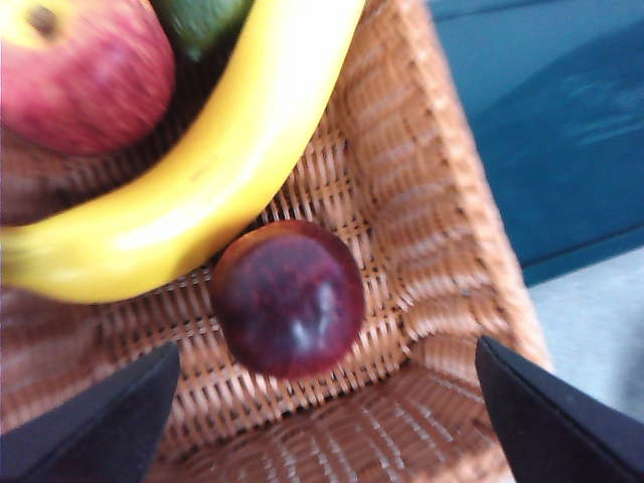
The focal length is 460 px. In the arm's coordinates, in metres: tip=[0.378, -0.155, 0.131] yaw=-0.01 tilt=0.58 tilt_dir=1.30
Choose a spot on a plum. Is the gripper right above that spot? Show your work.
Plum: at (289, 298)
Going straight down, the gripper lands at: (316, 348)
Error right in the image ≈ -0.009 m
Error up in the image ≈ 0.017 m
Image right, in the arm's axes = (cos(yaw), sin(yaw)) = (cos(-0.01), sin(-0.01)) = (1.000, -0.010)
Image up, in the arm's axes = (-sin(yaw), cos(yaw)) = (0.010, 1.000)
Move = error right * image right + error up * image up = -0.009 * (1.000, -0.010) + 0.017 * (0.010, 1.000) = (-0.009, 0.017) m
New position = tip + move = (0.378, -0.155) + (-0.009, 0.017) = (0.369, -0.138) m
Length of the move = sqrt((-0.009)^2 + 0.017^2) = 0.019 m
Lined up (within 0.02 m)? 0.019 < 0.02, so yes
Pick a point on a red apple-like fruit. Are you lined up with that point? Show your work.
Red apple-like fruit: at (86, 75)
Going straight down, the gripper lands at: (316, 348)
Error right in the image ≈ -0.077 m
Error up in the image ≈ 0.087 m
Image right, in the arm's axes = (cos(yaw), sin(yaw)) = (cos(-0.01), sin(-0.01)) = (1.000, -0.010)
Image up, in the arm's axes = (-sin(yaw), cos(yaw)) = (0.010, 1.000)
Move = error right * image right + error up * image up = -0.077 * (1.000, -0.010) + 0.087 * (0.010, 1.000) = (-0.076, 0.088) m
New position = tip + move = (0.378, -0.155) + (-0.076, 0.088) = (0.302, -0.067) m
Length of the move = sqrt((-0.076)^2 + 0.088^2) = 0.116 m
Lined up (within 0.02 m)? 0.116 >= 0.02, so no
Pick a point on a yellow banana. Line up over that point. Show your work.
Yellow banana: at (192, 192)
Going straight down, the gripper lands at: (316, 348)
Error right in the image ≈ -0.045 m
Error up in the image ≈ 0.057 m
Image right, in the arm's axes = (cos(yaw), sin(yaw)) = (cos(-0.01), sin(-0.01)) = (1.000, -0.010)
Image up, in the arm's axes = (-sin(yaw), cos(yaw)) = (0.010, 1.000)
Move = error right * image right + error up * image up = -0.045 * (1.000, -0.010) + 0.057 * (0.010, 1.000) = (-0.044, 0.057) m
New position = tip + move = (0.378, -0.155) + (-0.044, 0.057) = (0.334, -0.098) m
Length of the move = sqrt((-0.044)^2 + 0.057^2) = 0.072 m
Already lined up (within 0.02 m)? 0.072 >= 0.02, so no
